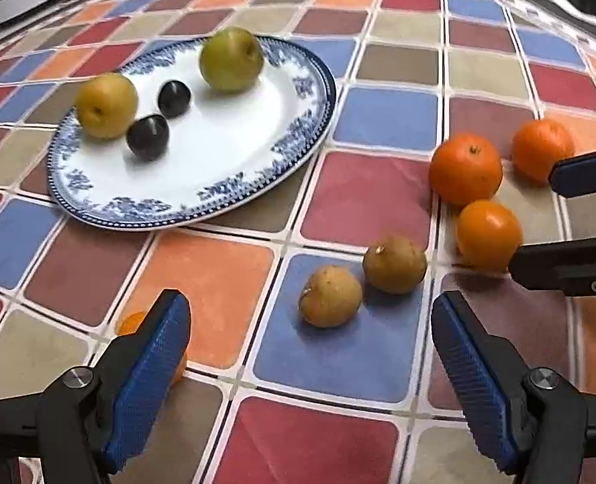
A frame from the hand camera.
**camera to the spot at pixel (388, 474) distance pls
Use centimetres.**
I'd estimate 14.3 cm.

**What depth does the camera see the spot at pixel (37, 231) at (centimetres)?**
Its depth is about 23.7 cm.

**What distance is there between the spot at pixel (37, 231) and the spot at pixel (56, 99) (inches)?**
Close to 7.0 in.

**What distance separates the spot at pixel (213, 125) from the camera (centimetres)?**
It's 27.6 cm away.

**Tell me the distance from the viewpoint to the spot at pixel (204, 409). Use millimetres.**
The spot at pixel (204, 409) sits about 167 mm away.

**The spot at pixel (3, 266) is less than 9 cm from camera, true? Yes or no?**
no

